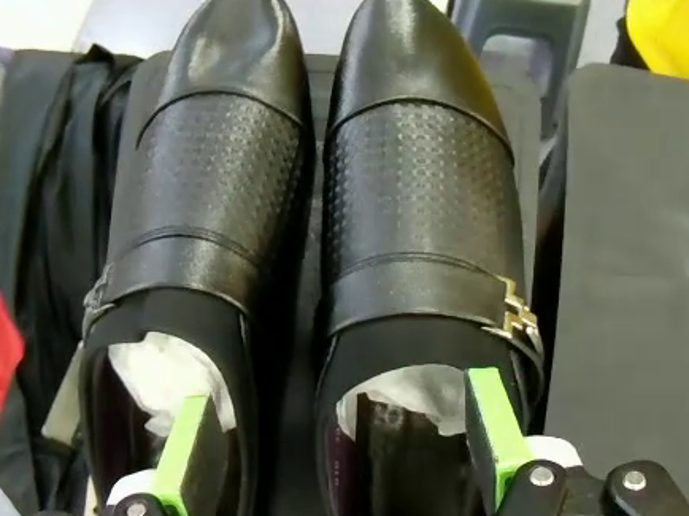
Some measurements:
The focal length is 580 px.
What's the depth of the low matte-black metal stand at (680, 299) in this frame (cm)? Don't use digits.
twenty-six centimetres
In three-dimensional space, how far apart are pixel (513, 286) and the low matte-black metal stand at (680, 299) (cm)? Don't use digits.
thirteen centimetres
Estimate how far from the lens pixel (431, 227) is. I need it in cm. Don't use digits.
twenty centimetres
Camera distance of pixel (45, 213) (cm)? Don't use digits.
sixty-three centimetres
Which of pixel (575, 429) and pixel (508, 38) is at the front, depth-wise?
pixel (575, 429)
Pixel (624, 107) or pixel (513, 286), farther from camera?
pixel (624, 107)
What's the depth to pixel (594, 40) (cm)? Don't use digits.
one hundred forty-four centimetres
